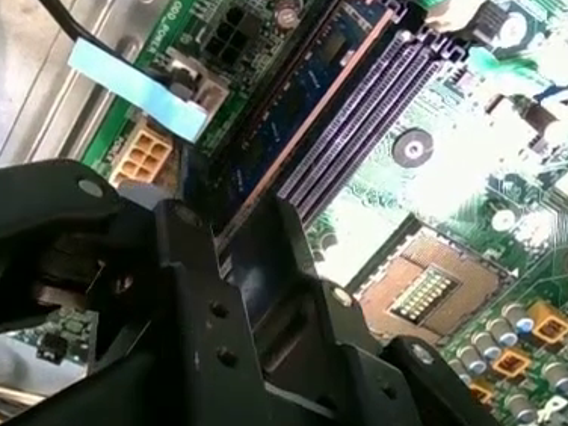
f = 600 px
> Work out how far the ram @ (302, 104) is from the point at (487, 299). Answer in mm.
111 mm.
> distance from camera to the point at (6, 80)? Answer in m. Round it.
0.16 m.
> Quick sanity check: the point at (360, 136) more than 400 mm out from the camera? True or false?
False.
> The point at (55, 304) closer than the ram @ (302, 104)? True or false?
True.
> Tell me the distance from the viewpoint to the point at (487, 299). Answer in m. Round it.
0.21 m.
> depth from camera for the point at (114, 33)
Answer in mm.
158 mm.
